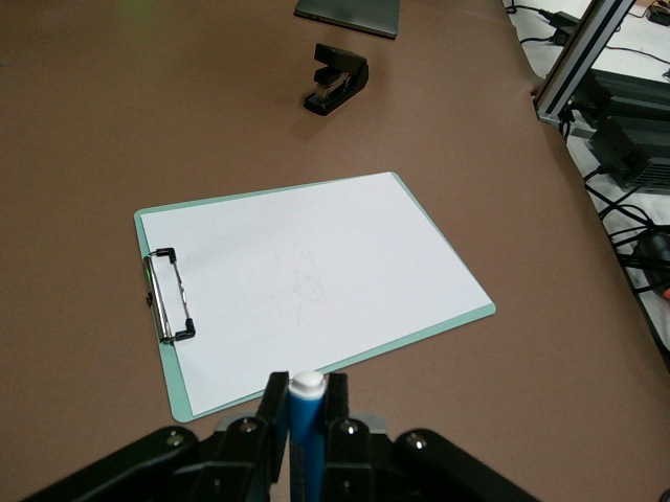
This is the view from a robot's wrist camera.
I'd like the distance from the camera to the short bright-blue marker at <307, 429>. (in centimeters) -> about 14.4 centimeters
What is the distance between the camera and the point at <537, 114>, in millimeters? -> about 709 millimeters
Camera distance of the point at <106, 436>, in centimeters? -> about 27.3 centimeters
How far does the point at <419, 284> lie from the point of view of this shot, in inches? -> about 16.1 inches
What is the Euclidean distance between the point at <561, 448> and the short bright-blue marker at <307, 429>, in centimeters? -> about 28.3 centimeters
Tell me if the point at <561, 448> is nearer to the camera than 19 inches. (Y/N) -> Y
